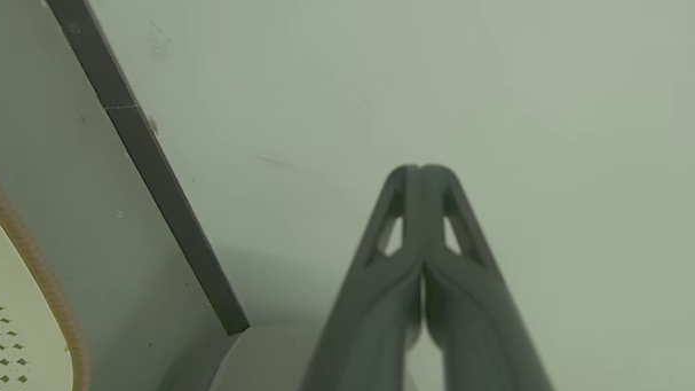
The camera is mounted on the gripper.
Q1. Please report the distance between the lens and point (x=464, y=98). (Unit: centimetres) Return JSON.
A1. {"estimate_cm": 59.5}

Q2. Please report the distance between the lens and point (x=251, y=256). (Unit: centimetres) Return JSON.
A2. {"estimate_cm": 84.6}

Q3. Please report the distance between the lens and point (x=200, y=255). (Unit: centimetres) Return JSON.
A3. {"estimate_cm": 86.2}

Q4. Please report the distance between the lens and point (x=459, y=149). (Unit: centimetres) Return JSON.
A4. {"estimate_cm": 64.1}

